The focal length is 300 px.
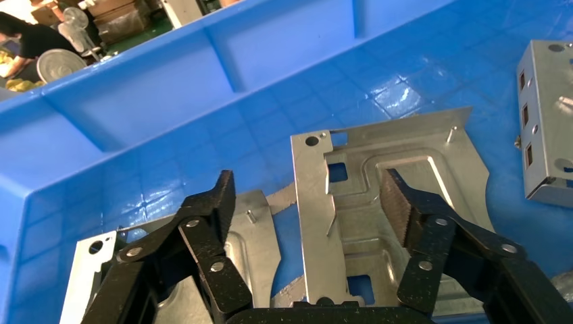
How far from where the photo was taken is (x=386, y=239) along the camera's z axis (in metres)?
0.227

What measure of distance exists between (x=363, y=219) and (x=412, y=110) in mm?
153

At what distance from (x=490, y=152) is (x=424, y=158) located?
6.2cm

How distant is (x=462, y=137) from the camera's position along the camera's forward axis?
27.5 cm

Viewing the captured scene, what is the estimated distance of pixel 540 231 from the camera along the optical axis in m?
0.220

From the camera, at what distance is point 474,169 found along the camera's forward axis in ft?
0.840

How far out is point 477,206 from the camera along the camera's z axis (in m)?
0.237

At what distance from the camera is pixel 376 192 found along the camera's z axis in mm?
253

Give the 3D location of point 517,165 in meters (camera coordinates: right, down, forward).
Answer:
(0.202, 0.000, 0.255)

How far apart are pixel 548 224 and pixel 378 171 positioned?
131 millimetres

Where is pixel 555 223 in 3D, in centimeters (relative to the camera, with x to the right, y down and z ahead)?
(20.3, 4.4, 22.1)

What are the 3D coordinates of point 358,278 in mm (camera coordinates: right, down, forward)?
(53, 85, 220)

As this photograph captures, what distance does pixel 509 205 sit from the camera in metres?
0.236

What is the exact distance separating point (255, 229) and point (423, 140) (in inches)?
7.03

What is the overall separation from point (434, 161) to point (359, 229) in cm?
9.7

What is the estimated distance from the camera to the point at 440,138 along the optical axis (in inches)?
10.93

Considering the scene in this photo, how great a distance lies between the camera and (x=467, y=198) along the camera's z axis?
241 millimetres
